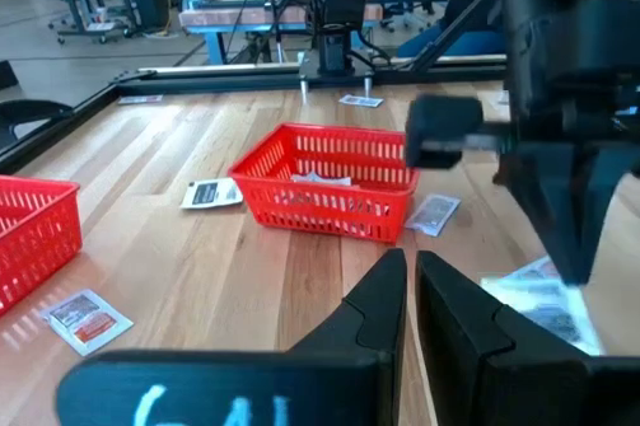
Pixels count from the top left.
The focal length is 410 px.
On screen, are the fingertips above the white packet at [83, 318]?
yes
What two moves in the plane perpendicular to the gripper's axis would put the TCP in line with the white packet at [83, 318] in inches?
left by 8.4 and down by 4.6
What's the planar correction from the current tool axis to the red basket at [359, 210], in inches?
left by 1.0 and down by 2.4
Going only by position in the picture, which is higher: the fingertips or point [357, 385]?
the fingertips
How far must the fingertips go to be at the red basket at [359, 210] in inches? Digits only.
8.4
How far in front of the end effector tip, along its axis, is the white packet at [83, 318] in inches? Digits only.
5.4
